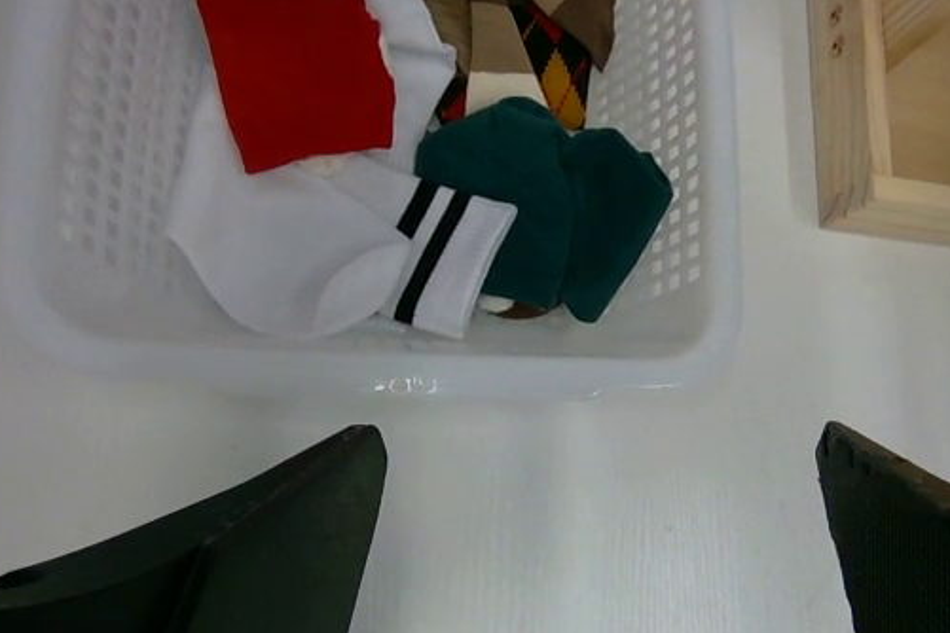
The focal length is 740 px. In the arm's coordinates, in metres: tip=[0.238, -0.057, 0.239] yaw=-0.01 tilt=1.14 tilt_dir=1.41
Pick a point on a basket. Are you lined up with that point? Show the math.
Basket: at (105, 294)
Spot straight below the gripper: (458, 495)
Offset right in the image ~ -0.141 m
Offset up in the image ~ 0.067 m
Image right, in the arm's axes = (cos(yaw), sin(yaw)) = (cos(-0.01), sin(-0.01)) = (1.000, -0.010)
Image up, in the arm's axes = (-sin(yaw), cos(yaw)) = (0.010, 1.000)
Move = offset right * image right + offset up * image up = -0.141 * (1.000, -0.010) + 0.067 * (0.010, 1.000) = (-0.140, 0.068) m
Target = tip + move = (0.238, -0.057) + (-0.140, 0.068) = (0.098, 0.011) m
Distance to move = sqrt((-0.140)**2 + 0.068**2) = 0.156 m
Lined up (within 0.02 m)? 0.156 >= 0.02, so no
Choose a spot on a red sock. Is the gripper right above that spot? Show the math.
Red sock: at (294, 35)
Spot straight below the gripper: (458, 495)
Offset right in the image ~ -0.089 m
Offset up in the image ~ 0.199 m
Image right, in the arm's axes = (cos(yaw), sin(yaw)) = (cos(-0.01), sin(-0.01)) = (1.000, -0.010)
Image up, in the arm's axes = (-sin(yaw), cos(yaw)) = (0.010, 1.000)
Move = offset right * image right + offset up * image up = -0.089 * (1.000, -0.010) + 0.199 * (0.010, 1.000) = (-0.087, 0.200) m
Target = tip + move = (0.238, -0.057) + (-0.087, 0.200) = (0.151, 0.143) m
Distance to move = sqrt((-0.087)**2 + 0.200**2) = 0.218 m
Lined up (within 0.02 m)? 0.218 >= 0.02, so no
